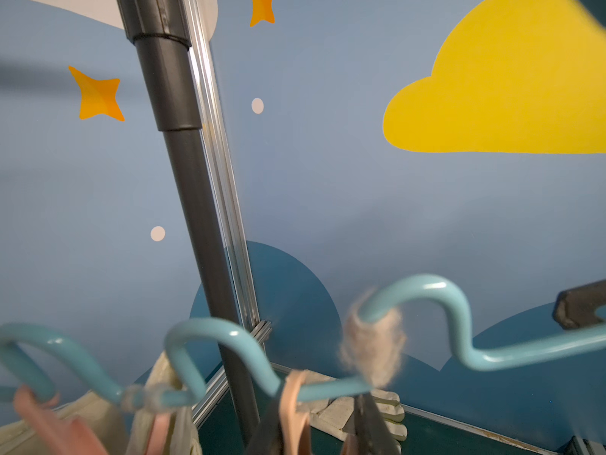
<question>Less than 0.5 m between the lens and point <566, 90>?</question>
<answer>yes</answer>
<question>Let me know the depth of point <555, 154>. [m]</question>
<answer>0.306 m</answer>
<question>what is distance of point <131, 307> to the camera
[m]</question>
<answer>0.410 m</answer>
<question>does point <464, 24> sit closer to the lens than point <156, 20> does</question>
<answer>no</answer>
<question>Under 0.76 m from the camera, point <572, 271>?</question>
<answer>yes</answer>
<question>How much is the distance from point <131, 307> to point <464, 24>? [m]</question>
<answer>0.586 m</answer>
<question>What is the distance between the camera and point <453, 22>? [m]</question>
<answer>0.316 m</answer>
